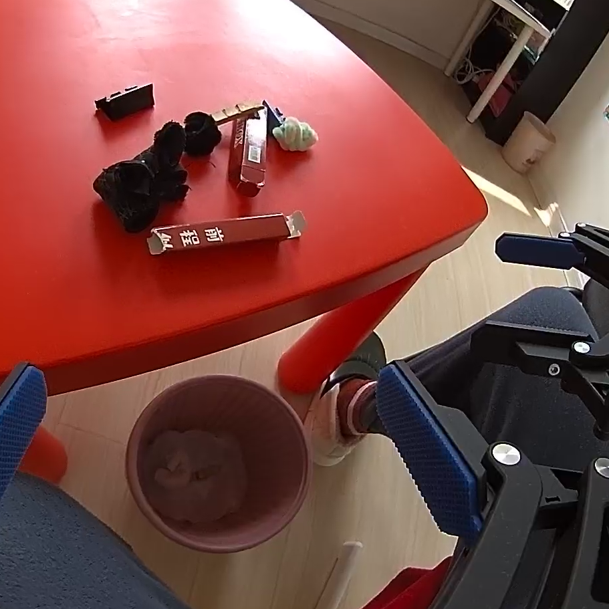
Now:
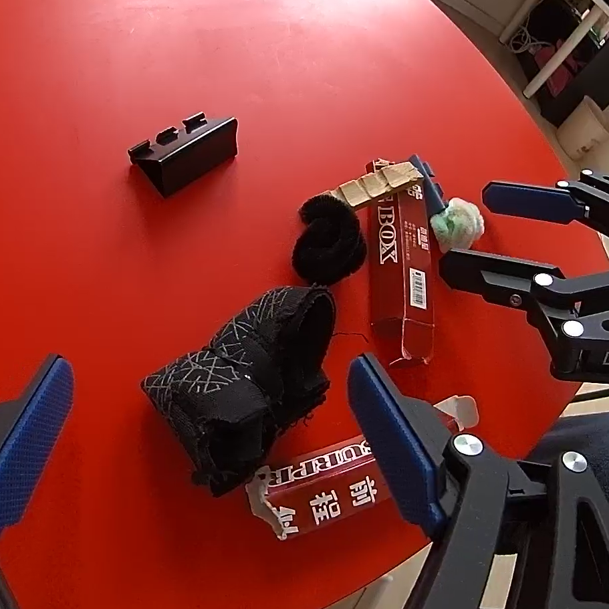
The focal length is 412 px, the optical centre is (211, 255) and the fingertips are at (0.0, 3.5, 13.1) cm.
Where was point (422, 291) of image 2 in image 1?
[257, 154]
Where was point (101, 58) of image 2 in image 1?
[80, 62]
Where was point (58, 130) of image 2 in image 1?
[56, 96]
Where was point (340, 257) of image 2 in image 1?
[202, 135]
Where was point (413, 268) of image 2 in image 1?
[251, 145]
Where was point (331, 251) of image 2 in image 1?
[197, 132]
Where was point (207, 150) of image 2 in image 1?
[135, 97]
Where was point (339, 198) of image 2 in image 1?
[208, 114]
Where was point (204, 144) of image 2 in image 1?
[133, 94]
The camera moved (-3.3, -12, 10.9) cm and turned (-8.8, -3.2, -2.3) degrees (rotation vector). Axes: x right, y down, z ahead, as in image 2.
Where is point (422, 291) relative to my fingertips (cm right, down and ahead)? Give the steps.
In image 1: (257, 154)
Lens distortion: significant, but it mostly cancels in the depth
Without the rotation = (257, 154) rotated by (8.8, 3.2, 2.3) degrees = (289, 85)
Parallax in y = 85 - 291 = -206 px
Pixels from centre = 85 - 255 = -170 px
Depth = (focal length · move down - pixels from centre · move ahead) / parallax = (412 · (-12) - (-170) · 10.9) / (-206) = (-4944 - (-1853)) / (-206) = -3091 / (-206) = 15.0 cm
Right of the camera ≈ 8.5 cm
Down from the camera ≈ 1.4 cm
Offset = (right, down, depth) - fingertips = (8.5, 1.4, 15.0) - (0.0, 3.5, 13.1) = (8.5, -2.1, 1.9) cm
Between the fingers? no
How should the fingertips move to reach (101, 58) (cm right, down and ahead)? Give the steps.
In image 1: (80, 62)
Lens distortion: too large to triangulate
Depth ≈ 19.0 cm
Right of the camera ≈ -5.7 cm
Down from the camera ≈ -10.2 cm
Offset = (right, down, depth) - fingertips = (-5.7, -10.2, 19.0) - (0.0, 3.5, 13.1) = (-5.7, -13.7, 5.9) cm
Between the fingers? no
